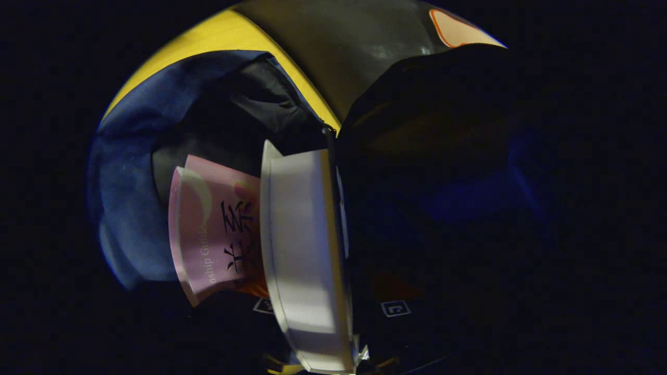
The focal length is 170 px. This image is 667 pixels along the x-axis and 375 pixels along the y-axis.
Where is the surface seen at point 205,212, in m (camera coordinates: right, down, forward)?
(-0.080, 0.015, 0.080)

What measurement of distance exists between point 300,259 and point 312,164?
4.6 cm

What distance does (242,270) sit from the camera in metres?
0.097

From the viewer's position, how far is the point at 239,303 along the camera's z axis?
0.060m

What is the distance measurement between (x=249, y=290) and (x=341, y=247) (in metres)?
0.086

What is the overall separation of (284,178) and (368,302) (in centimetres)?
8.4

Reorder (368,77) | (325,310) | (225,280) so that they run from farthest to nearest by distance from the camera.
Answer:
(368,77), (225,280), (325,310)

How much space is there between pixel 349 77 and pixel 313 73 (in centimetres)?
7.9

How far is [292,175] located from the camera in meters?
0.070

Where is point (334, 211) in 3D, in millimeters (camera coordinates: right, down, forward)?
(0, 9, 64)

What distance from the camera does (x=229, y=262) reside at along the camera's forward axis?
88 mm

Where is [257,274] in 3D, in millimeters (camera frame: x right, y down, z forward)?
(-64, 78, 112)

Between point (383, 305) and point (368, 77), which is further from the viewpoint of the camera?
point (368, 77)

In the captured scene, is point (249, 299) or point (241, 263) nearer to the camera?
point (249, 299)

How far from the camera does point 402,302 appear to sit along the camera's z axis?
6.4 centimetres

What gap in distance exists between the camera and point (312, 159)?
0.230 feet

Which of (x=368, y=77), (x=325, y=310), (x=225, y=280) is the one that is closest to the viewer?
(x=325, y=310)

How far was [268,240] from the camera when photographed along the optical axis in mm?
65

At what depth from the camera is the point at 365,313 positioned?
60 mm

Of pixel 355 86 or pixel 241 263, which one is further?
pixel 355 86

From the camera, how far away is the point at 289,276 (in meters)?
0.062

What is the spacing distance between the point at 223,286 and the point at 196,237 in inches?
1.72
